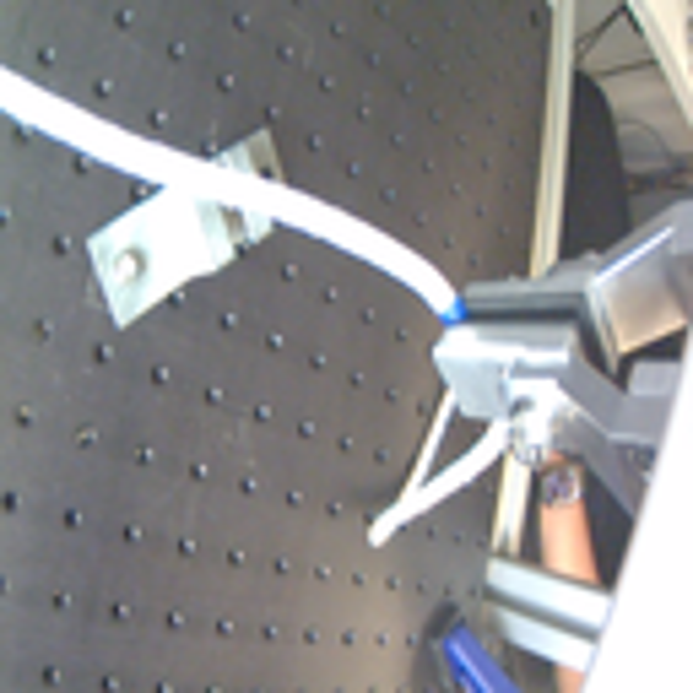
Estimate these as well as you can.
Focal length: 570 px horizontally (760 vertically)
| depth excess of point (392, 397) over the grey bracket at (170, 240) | 3.3 inches |
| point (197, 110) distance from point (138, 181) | 1.4 inches |
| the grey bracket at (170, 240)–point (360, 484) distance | 5.3 inches |
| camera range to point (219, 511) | 9.5 inches |
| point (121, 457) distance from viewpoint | 8.4 inches |
